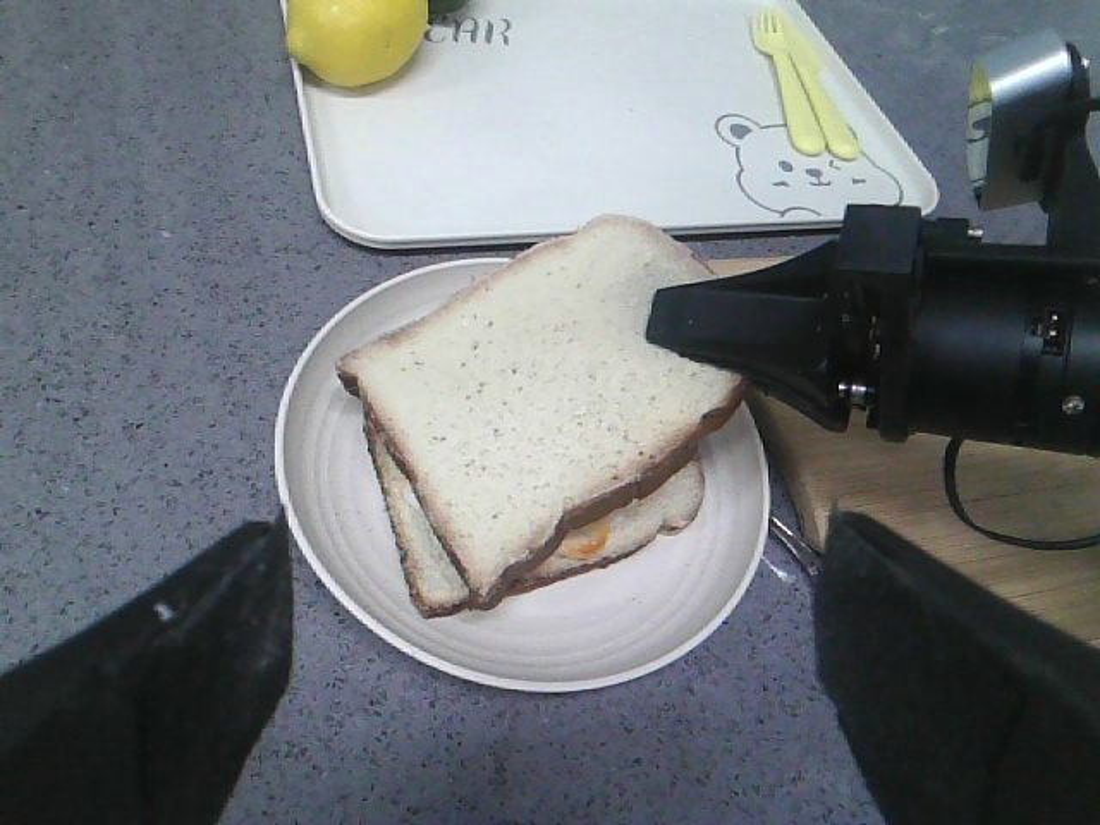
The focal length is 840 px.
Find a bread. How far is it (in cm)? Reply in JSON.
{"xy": [528, 411], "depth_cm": 30.7}
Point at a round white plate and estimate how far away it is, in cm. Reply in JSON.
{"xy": [602, 628], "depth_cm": 32.0}
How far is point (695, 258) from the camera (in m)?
0.339
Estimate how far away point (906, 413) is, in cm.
26.2
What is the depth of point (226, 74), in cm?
47.1
